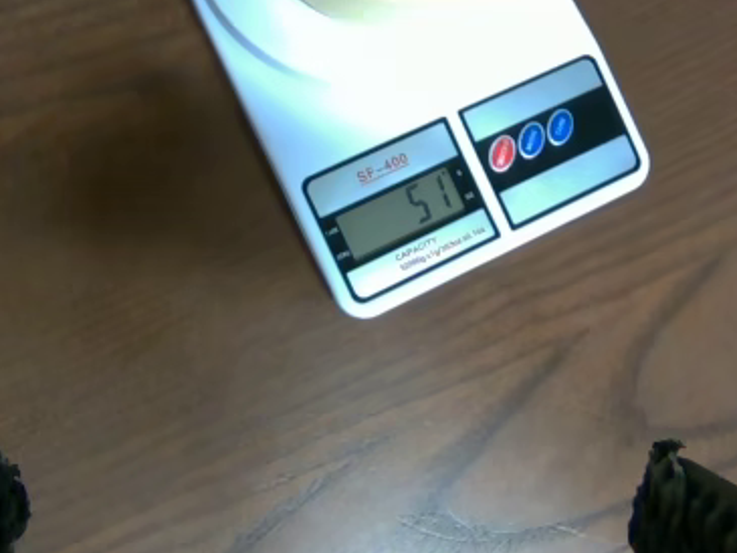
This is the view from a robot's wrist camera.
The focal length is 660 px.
Estimate the true distance between the point at (75,402) and the point at (122,253). Report lengths in mm. Leave out the unit. -> 63
What's the camera depth reading for the point at (420,313)? Report lengths in mm. Leave out the unit. -> 283
Work out how far the point at (122,253) is from the camera's viewpoint. Report lengths in mm. Leave out the unit. -> 271
Looking at this photo, is the point at (114,438) or the point at (647,517) farther from where the picture was taken? -> point at (114,438)
